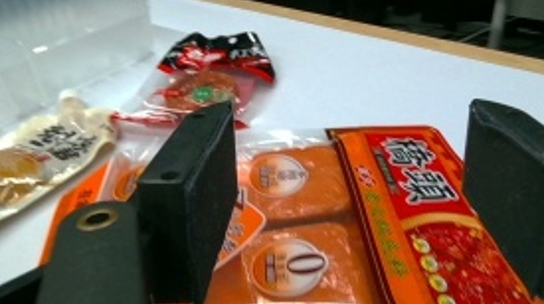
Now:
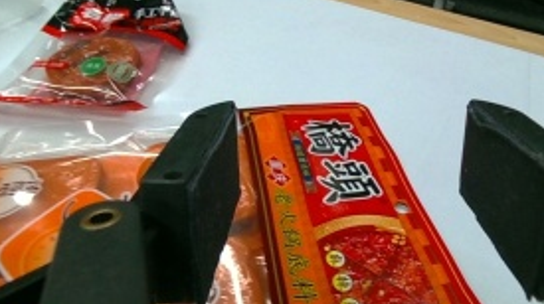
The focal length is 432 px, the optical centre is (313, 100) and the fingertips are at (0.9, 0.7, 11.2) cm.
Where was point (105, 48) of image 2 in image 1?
[211, 80]
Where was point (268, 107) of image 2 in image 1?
[351, 127]
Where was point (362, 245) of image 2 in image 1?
[444, 236]
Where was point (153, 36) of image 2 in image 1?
[247, 72]
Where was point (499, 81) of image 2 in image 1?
out of view
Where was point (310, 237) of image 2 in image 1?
[398, 227]
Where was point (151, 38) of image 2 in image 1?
[245, 73]
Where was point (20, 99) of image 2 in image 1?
[145, 120]
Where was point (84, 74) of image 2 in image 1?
[195, 100]
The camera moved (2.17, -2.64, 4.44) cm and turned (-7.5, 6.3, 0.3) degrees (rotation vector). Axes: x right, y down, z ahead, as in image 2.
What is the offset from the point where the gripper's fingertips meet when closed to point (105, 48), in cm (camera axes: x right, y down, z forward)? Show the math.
Match in image 1: (211, 80)
Lens distortion: small
With the camera's turn undone = (211, 80) rotated by (7.5, -6.3, -0.3) degrees = (157, 22)
Shift in x = 157 - 105 = 52 px
Pixels from centre = 157 - 313 = -156 px
Depth = (focal length · move right - pixels from centre · move ahead) / shift = (432 · 2.17 - (-156) · 4.44) / 52 = (937.44 - (-692.64)) / 52 = 1630.08 / 52 = 31.3 cm
Right of the camera = (x - centre x) · depth / focal length = (105 - 313) · 31.3 / 432 = -15.1 cm
Down from the camera = (y - centre y) · depth / focal length = (48 - 100) · 31.3 / 432 = -3.8 cm
Offset = (right, down, depth) - fingertips = (-15.1, -3.8, 31.3) - (0.9, 0.7, 11.2) = (-16.0, -4.5, 20.1) cm
Between the fingers? no
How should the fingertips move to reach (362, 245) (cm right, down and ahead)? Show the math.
Match in image 1: (444, 236)
Lens distortion: small
With the camera's turn undone = (444, 236) rotated by (7.5, -6.3, -0.3) degrees = (391, 173)
Shift in y = 173 - 245 = -72 px
Pixels from centre = 173 - 100 = 73 px
Depth = (focal length · move down - pixels from centre · move ahead) / shift = (432 · (-2.64) - 73 · 4.44) / (-72) = (-1140.48 - 324.12) / (-72) = -1464.6 / (-72) = 20.3 cm
Right of the camera = (x - centre x) · depth / focal length = (362 - 313) · 20.3 / 432 = 2.3 cm
Down from the camera = (y - centre y) · depth / focal length = (245 - 100) · 20.3 / 432 = 6.8 cm
Offset = (right, down, depth) - fingertips = (2.3, 6.8, 20.3) - (0.9, 0.7, 11.2) = (1.4, 6.1, 9.1) cm
Between the fingers? no
